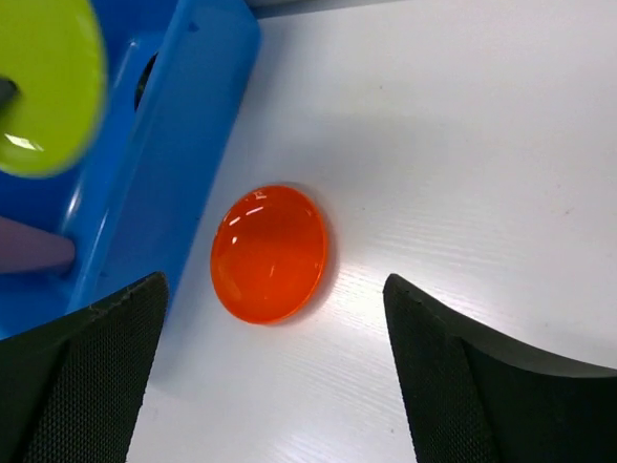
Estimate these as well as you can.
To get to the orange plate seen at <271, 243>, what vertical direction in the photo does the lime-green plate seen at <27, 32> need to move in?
down
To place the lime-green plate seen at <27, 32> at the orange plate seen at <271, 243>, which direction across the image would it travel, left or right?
right
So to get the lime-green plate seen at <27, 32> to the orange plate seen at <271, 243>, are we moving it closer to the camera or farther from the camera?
farther
